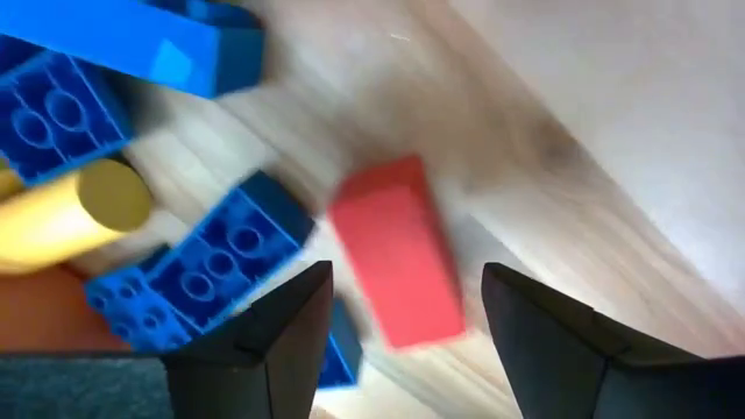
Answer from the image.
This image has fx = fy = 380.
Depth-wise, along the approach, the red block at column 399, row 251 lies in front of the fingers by 10 millimetres.
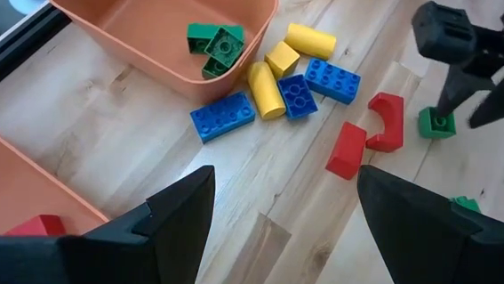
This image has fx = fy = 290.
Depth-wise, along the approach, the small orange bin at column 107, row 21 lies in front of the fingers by 277 millimetres.
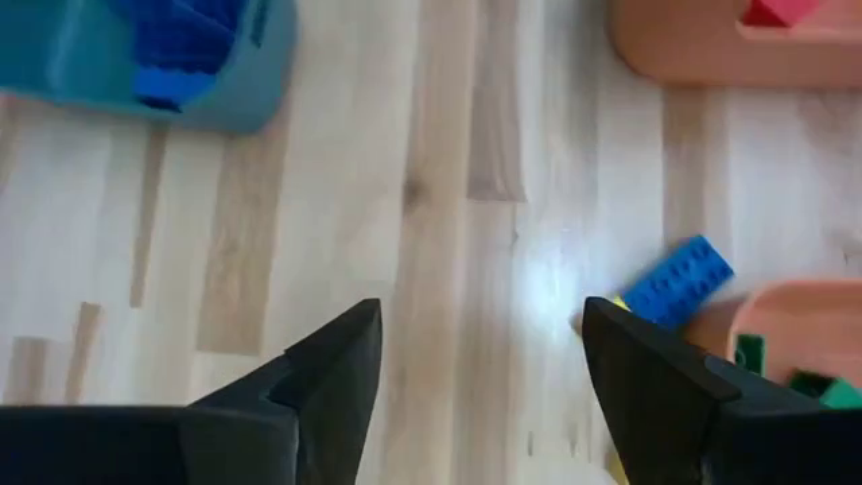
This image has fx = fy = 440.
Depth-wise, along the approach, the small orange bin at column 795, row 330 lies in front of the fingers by 137 millimetres.
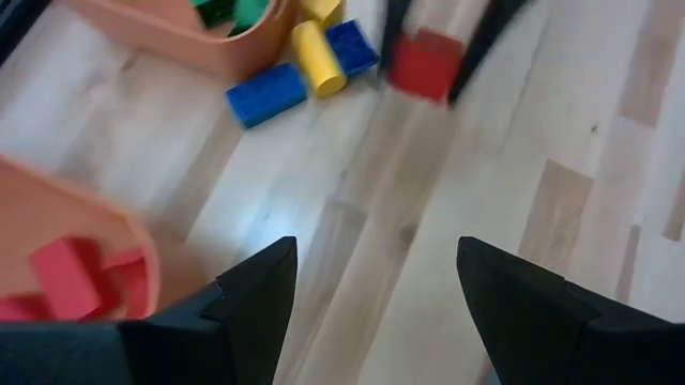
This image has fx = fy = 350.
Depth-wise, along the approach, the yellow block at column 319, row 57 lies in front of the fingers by 224 millimetres.
